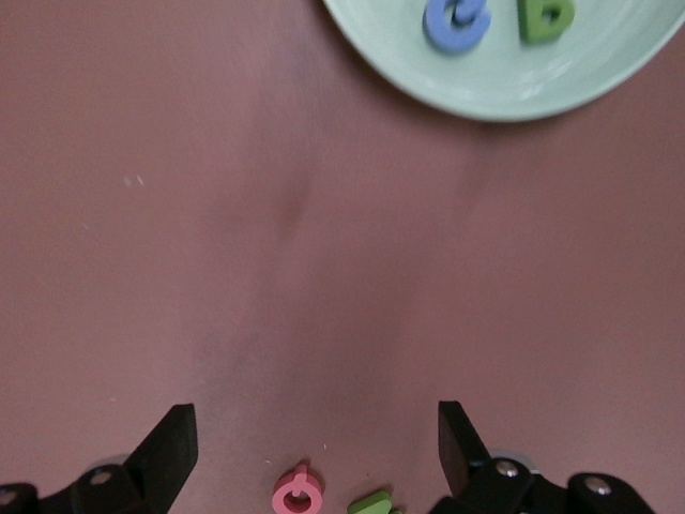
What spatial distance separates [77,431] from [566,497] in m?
0.28

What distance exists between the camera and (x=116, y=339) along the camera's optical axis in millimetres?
244

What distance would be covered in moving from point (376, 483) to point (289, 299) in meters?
0.14

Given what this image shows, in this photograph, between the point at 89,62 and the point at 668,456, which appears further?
the point at 668,456

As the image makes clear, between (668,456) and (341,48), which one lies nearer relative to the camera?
(341,48)

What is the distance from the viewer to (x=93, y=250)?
0.23 m

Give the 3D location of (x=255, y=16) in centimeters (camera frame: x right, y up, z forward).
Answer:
(-4.5, 12.1, 20.5)

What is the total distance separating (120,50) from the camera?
206 mm

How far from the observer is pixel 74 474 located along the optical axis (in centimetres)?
26.5

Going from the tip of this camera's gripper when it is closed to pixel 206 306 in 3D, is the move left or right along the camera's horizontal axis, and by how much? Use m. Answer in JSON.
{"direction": "left", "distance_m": 0.070}

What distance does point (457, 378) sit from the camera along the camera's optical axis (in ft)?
0.86

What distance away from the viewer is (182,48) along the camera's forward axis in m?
0.21

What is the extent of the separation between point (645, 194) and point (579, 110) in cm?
6.6

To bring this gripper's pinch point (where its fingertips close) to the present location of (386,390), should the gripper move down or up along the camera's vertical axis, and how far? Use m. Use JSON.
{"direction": "down", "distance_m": 0.024}

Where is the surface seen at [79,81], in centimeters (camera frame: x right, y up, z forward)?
(-13.5, 9.0, 20.9)

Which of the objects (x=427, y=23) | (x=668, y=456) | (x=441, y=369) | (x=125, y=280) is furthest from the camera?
(x=668, y=456)

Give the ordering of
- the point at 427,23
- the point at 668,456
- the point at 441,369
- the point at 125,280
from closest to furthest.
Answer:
the point at 427,23
the point at 125,280
the point at 441,369
the point at 668,456

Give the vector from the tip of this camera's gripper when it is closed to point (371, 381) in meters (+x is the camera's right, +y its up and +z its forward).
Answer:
(0.028, -0.018, 0.097)

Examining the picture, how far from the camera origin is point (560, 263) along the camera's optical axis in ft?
0.81

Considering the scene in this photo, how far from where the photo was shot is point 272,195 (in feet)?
0.75

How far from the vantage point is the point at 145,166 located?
22.0 cm

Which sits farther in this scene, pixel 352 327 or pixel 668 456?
pixel 668 456

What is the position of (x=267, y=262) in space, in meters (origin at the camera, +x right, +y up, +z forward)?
(-0.045, -0.002, 0.237)

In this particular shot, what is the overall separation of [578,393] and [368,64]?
244 mm

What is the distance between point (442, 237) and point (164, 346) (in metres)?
0.18

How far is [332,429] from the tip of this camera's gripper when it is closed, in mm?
116

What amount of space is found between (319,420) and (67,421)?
0.513 ft
